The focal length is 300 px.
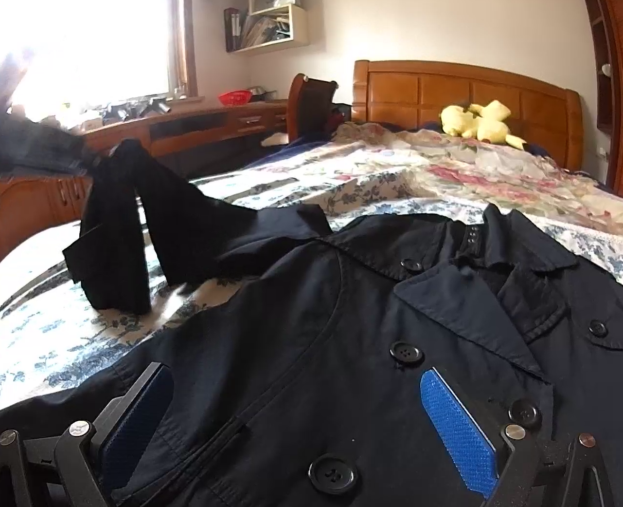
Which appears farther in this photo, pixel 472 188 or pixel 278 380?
pixel 472 188

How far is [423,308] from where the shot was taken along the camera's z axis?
0.804 feet

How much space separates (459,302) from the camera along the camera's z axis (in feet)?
0.809

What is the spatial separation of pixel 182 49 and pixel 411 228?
1.913m

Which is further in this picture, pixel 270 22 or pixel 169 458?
pixel 270 22

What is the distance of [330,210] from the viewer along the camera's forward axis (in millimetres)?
505

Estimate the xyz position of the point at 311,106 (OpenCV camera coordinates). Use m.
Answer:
(0.007, -0.692, 1.291)

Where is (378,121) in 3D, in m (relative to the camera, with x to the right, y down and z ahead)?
(0.413, -0.812, 1.676)

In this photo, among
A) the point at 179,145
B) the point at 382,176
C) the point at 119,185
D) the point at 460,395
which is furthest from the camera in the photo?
the point at 179,145

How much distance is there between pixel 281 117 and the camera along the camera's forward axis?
71.76 inches

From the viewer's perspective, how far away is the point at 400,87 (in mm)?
1563

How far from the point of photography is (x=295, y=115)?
3.945 ft

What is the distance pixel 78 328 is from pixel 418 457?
0.985ft

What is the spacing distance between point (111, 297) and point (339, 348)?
0.220 meters

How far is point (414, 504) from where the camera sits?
0.095 meters

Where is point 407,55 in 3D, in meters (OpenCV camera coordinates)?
(0.614, -1.251, 1.517)

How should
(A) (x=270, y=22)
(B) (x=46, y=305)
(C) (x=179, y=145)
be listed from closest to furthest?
(B) (x=46, y=305) < (C) (x=179, y=145) < (A) (x=270, y=22)

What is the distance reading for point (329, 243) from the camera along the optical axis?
1.025ft

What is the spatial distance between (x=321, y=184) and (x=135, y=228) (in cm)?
48.7

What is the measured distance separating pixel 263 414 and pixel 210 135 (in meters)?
1.476

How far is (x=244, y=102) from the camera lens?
5.665 ft

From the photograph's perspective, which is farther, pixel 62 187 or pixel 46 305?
pixel 62 187

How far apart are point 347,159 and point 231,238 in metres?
0.742
